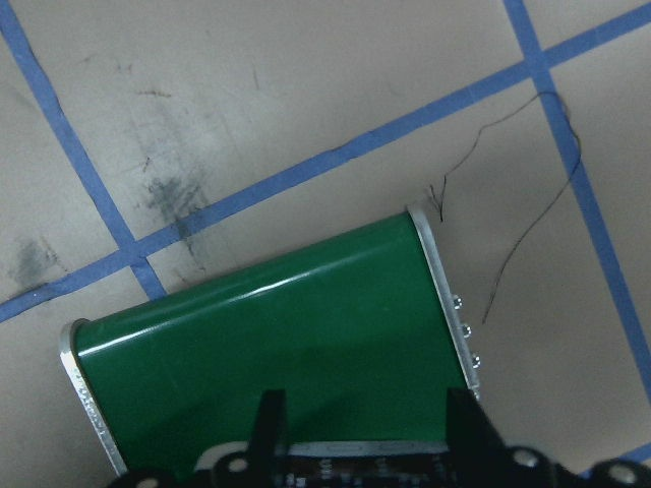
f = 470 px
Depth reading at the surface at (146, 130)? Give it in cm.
25 cm
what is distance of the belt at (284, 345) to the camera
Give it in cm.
20 cm
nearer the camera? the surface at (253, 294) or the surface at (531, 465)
The surface at (531, 465)
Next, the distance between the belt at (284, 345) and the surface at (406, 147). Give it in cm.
13 cm
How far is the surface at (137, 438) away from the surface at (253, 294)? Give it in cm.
8 cm
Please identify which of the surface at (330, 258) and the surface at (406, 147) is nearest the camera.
The surface at (330, 258)
